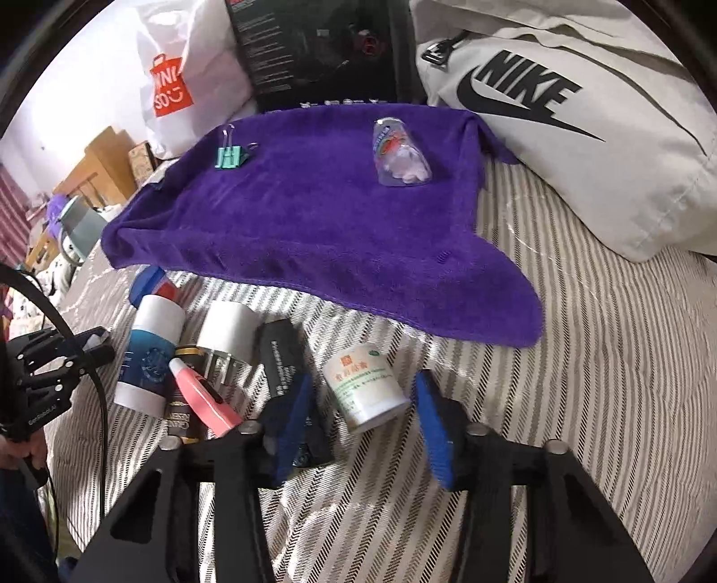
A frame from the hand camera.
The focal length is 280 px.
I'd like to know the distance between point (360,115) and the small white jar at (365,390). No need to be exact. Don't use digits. two hundred sixty-three millimetres
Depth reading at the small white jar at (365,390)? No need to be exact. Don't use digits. one hundred two millimetres
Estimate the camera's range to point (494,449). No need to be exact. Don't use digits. sixty-five millimetres
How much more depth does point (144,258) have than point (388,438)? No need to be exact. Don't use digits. eighty-nine millimetres
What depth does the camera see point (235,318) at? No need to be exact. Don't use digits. one hundred thirty-two millimetres
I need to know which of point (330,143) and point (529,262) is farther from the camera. point (330,143)
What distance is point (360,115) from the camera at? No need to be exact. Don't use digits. two hundred thirty-five millimetres
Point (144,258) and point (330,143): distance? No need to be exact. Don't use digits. two hundred twenty-two millimetres
